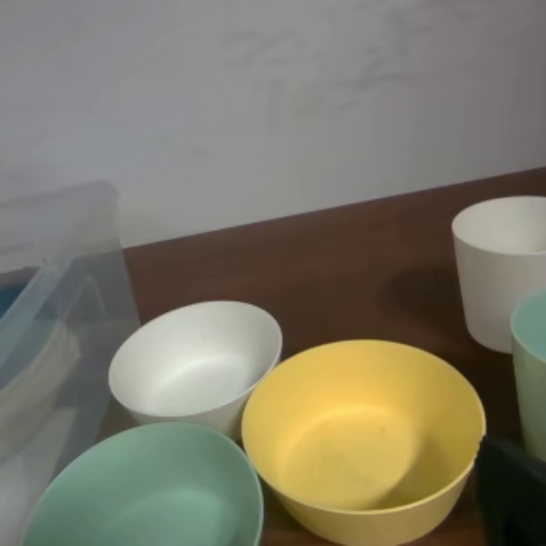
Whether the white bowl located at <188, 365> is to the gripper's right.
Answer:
No
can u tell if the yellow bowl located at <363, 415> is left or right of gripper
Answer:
right
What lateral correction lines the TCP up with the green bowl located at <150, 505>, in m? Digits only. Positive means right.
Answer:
-0.032
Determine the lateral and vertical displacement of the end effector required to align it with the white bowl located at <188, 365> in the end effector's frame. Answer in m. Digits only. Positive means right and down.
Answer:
-0.014, 0.155
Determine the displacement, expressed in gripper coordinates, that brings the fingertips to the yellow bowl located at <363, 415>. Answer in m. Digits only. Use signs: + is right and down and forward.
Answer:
0.098, 0.136, 0.184
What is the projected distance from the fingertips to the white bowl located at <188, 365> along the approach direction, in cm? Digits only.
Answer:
26.7
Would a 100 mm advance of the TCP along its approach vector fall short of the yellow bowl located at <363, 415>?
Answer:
Yes
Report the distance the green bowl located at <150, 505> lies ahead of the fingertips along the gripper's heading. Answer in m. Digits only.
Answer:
0.144
